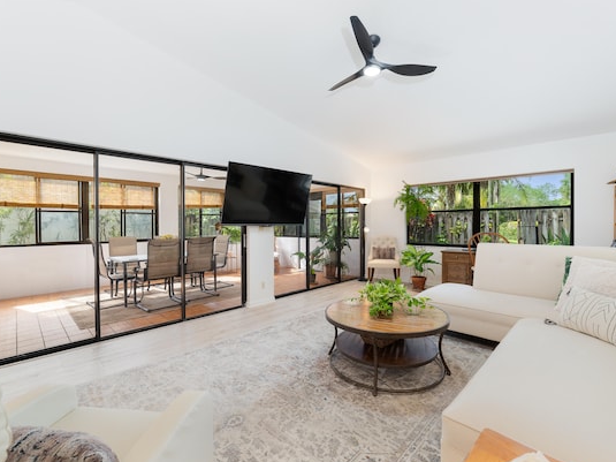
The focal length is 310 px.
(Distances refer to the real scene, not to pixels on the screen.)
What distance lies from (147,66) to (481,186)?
527 cm

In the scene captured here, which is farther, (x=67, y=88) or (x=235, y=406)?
(x=67, y=88)

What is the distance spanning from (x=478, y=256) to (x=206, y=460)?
3.40 metres

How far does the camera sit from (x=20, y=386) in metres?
2.39

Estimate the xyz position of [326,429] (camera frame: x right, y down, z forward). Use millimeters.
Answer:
(112, 1173, 1843)

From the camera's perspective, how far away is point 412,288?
5.62m

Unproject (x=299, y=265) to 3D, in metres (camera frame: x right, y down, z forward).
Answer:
(-0.16, 0.70, 6.32)

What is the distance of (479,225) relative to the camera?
5.36 m

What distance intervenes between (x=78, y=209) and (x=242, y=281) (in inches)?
91.6

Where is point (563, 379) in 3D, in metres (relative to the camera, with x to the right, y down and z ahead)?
(1.25, 0.72, 1.48)

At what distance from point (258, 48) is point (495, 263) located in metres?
3.45

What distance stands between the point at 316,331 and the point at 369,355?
1091 mm

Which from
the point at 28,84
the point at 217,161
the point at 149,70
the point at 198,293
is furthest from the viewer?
the point at 198,293

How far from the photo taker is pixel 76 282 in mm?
4456

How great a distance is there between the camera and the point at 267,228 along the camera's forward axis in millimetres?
4722

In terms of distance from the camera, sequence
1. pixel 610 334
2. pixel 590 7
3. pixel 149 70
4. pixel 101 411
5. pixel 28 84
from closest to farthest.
pixel 101 411
pixel 610 334
pixel 590 7
pixel 28 84
pixel 149 70

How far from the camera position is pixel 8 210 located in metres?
3.76

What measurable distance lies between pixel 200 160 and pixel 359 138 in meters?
2.63

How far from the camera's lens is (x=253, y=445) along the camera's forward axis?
1.73 m

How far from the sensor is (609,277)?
213 cm

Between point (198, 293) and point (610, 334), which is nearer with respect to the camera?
point (610, 334)

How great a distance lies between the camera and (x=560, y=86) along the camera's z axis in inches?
126

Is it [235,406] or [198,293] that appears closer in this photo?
[235,406]
